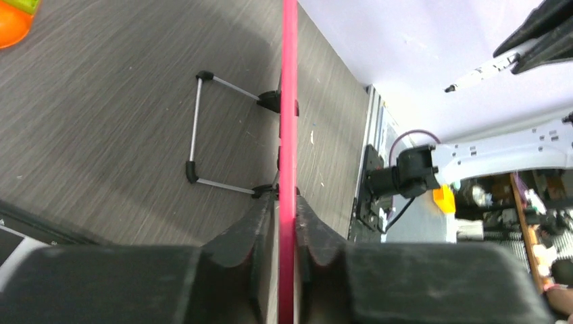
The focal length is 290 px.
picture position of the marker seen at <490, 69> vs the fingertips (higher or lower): Higher.
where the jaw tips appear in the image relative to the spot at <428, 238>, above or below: Above.
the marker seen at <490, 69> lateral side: Right.
